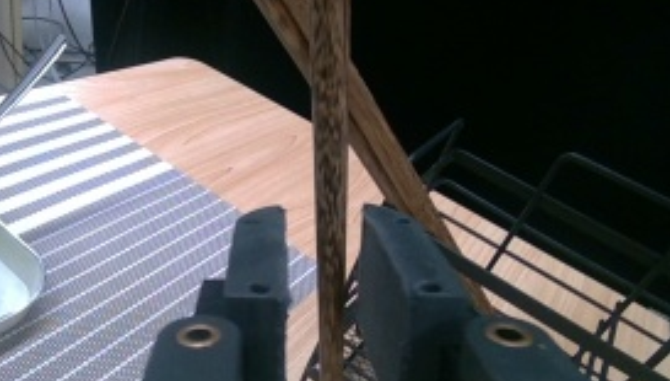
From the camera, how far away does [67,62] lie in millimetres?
1669

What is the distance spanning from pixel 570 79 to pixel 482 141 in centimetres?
16.4

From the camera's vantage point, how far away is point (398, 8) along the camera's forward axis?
0.942m

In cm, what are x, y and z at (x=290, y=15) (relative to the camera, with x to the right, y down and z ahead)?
(-1.2, -4.5, 14.1)

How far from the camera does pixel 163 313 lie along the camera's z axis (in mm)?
286

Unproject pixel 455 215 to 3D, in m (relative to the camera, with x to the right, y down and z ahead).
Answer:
(0.102, 0.022, 0.477)

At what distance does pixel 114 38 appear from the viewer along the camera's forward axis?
1.385 meters

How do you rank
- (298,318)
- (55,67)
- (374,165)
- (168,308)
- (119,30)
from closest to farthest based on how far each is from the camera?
(374,165) < (168,308) < (298,318) < (119,30) < (55,67)

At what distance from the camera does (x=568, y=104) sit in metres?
0.828

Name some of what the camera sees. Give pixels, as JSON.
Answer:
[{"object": "black wire basket", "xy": [607, 259]}]

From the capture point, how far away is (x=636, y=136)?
79.8 centimetres

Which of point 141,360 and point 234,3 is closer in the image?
point 141,360

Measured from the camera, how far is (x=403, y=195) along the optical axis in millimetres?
183

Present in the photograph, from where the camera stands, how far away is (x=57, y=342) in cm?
24.8

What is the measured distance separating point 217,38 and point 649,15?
0.927m

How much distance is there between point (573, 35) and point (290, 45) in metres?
0.746

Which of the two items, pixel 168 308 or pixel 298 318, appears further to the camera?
pixel 298 318

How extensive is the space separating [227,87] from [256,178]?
0.163 metres
